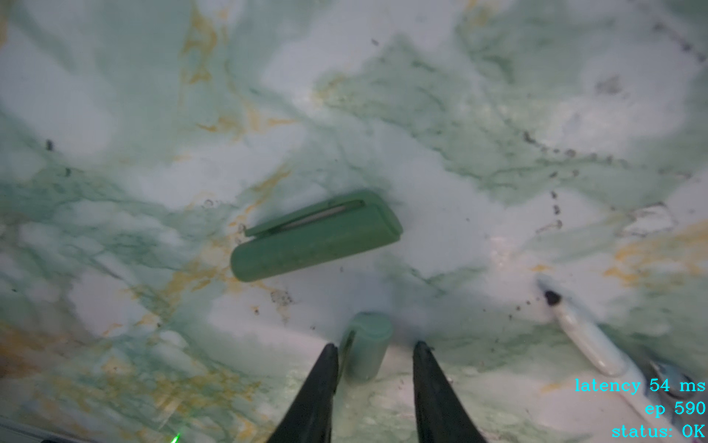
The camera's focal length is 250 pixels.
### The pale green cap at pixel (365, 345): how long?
0.027 m

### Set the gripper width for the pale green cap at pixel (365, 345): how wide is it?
0.017 m

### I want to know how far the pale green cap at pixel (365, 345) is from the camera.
0.088 m

